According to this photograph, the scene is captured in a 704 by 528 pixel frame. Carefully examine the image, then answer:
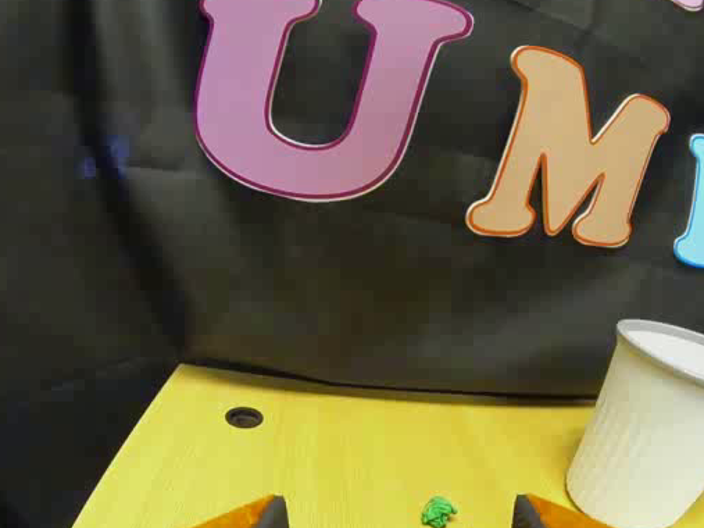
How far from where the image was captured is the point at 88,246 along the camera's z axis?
0.504m

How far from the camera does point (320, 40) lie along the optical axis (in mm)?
451

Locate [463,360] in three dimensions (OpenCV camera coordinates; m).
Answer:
(0.159, 0.157, 0.607)

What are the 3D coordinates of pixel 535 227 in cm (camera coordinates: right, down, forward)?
(23.5, -5.8, 53.8)

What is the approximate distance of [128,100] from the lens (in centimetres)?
46.6

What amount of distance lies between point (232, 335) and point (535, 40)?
59.0 cm

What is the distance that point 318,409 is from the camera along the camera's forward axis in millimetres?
583

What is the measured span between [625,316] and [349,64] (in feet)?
1.831

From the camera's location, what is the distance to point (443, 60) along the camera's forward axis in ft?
1.505

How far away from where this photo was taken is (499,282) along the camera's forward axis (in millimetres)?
566

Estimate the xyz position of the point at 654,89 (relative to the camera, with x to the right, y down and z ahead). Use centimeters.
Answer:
(38.9, -28.3, 45.0)

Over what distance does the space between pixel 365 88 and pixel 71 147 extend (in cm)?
37.1

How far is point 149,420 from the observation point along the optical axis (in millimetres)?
486

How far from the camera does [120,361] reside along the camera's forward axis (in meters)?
0.555

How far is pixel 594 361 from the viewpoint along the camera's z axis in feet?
1.978

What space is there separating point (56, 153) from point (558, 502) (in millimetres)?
774

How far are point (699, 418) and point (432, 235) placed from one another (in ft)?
1.249

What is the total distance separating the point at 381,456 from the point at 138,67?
623 mm
